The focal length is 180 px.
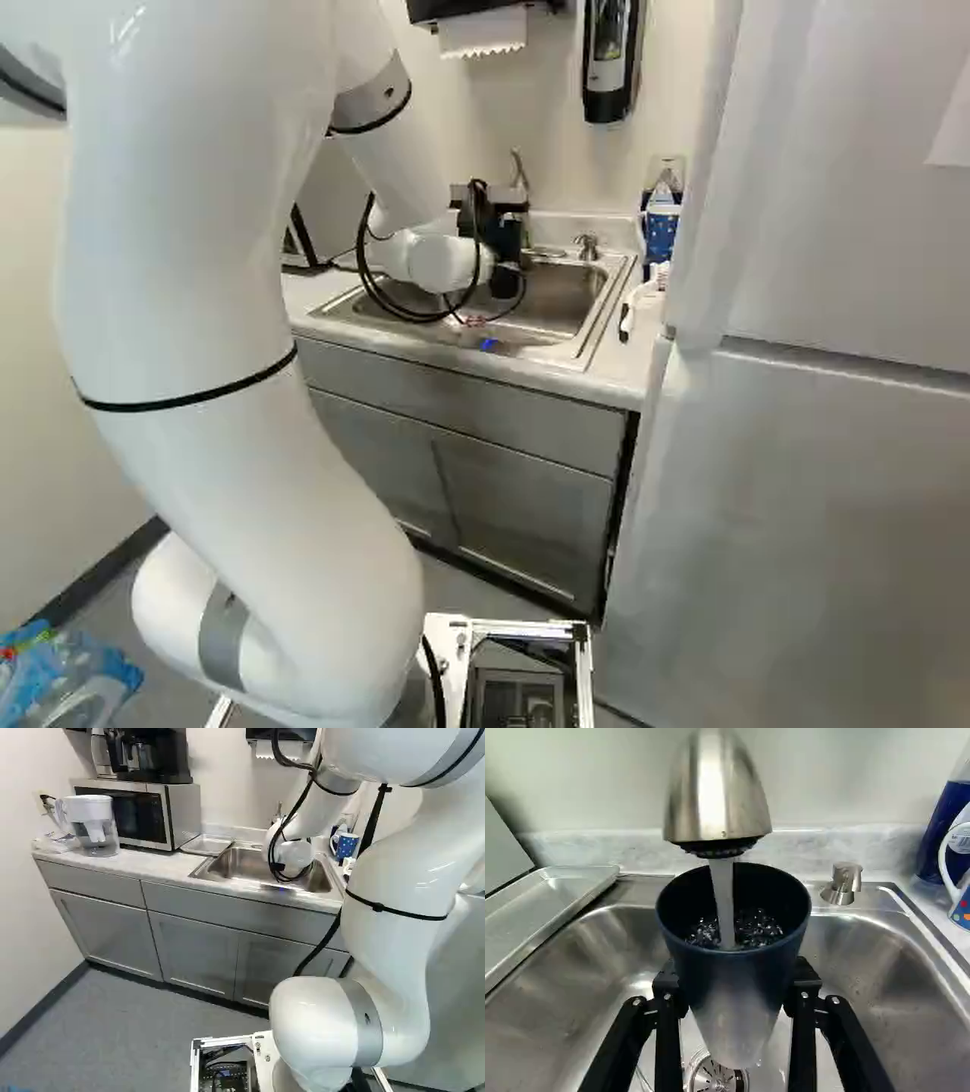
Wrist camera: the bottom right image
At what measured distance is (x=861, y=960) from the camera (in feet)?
1.001

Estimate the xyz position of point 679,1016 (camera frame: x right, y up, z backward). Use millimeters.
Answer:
(-39, -69, -128)

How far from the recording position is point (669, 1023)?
10.5 centimetres

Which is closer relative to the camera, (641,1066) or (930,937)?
(930,937)

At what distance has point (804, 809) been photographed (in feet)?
1.106

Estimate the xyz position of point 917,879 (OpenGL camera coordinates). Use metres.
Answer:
(0.331, 0.071, -0.318)

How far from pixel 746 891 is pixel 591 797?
0.449 metres

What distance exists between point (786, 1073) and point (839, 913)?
11.23 inches

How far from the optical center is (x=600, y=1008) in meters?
0.351

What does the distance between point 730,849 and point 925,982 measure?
29.5 centimetres

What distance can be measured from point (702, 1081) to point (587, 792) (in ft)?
1.954

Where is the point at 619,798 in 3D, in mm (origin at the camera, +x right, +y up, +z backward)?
(-235, 246, -365)

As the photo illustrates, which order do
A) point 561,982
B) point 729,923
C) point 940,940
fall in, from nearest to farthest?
point 729,923 < point 940,940 < point 561,982

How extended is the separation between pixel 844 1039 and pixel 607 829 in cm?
53.1

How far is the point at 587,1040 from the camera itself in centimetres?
31.7

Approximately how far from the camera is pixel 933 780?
28.3 cm

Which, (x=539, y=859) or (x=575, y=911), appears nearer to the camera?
(x=575, y=911)

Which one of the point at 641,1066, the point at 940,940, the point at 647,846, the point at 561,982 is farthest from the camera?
the point at 647,846

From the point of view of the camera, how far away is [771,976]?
0.264 feet

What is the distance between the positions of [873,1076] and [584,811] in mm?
587

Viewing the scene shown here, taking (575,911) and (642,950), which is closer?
(575,911)

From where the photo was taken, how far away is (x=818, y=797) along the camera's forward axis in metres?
0.321

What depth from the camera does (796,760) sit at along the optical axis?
0.960 ft
